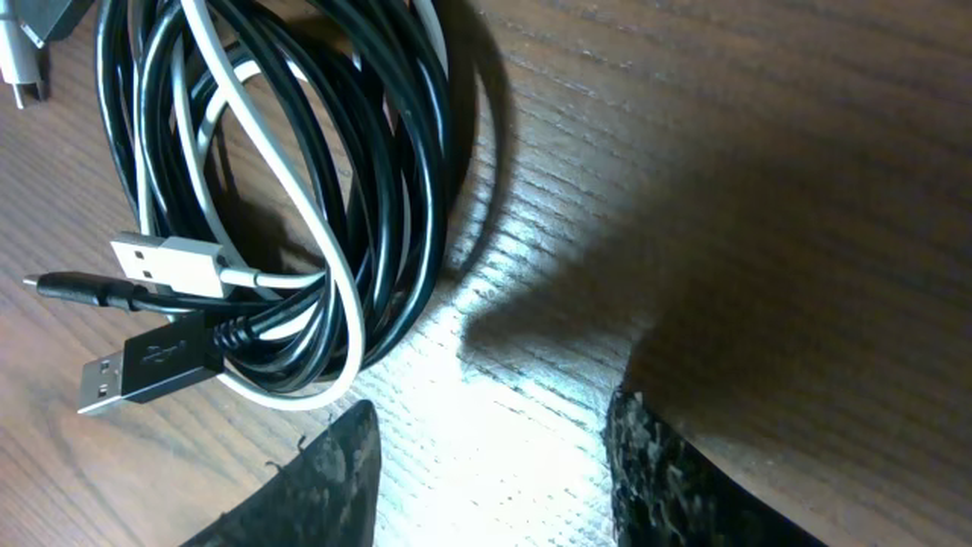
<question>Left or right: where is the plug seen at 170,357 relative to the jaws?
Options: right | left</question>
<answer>left</answer>
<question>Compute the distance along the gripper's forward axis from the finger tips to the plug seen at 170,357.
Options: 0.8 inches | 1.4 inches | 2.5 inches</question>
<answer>0.8 inches</answer>
